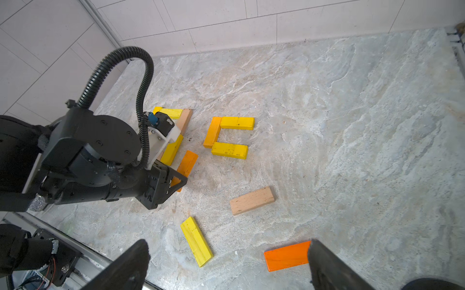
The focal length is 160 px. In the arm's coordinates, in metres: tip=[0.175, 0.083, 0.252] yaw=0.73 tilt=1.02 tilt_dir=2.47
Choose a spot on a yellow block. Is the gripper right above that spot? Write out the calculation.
Yellow block: pixel (194, 237)
Where the gripper would land: (261, 253)
Offset right in the image ≈ -0.131 m
Offset up in the image ≈ 0.027 m
Image right, in the arm's axes = (cos(yaw), sin(yaw)) = (cos(0.73), sin(0.73)) = (0.745, 0.667)
Image up, in the arm's axes = (-sin(yaw), cos(yaw)) = (-0.667, 0.745)
Move = offset right × image right + offset up × image up = -0.131 × (0.745, 0.667) + 0.027 × (-0.667, 0.745) = (-0.116, -0.067) m
Goal = tip + move = (0.175, 0.083) + (-0.116, -0.067) = (0.059, 0.016) m
Distance to move = √((-0.116)² + (-0.067)²) = 0.134 m
Lined up (within 0.02 m)? 0.134 ≥ 0.02, so no
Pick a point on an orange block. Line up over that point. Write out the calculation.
Orange block: pixel (286, 257)
Where the gripper would land: (261, 253)
Offset right in the image ≈ 0.043 m
Offset up in the image ≈ -0.005 m
Image right, in the arm's axes = (cos(yaw), sin(yaw)) = (cos(0.73), sin(0.73)) = (0.745, 0.667)
Image up, in the arm's axes = (-sin(yaw), cos(yaw)) = (-0.667, 0.745)
Move = offset right × image right + offset up × image up = 0.043 × (0.745, 0.667) + (-0.005) × (-0.667, 0.745) = (0.035, 0.025) m
Goal = tip + move = (0.175, 0.083) + (0.035, 0.025) = (0.210, 0.108) m
Distance to move = √(0.035² + 0.025²) = 0.043 m
Lined up before the move (within 0.02 m)? 0.043 ≥ 0.02, so no
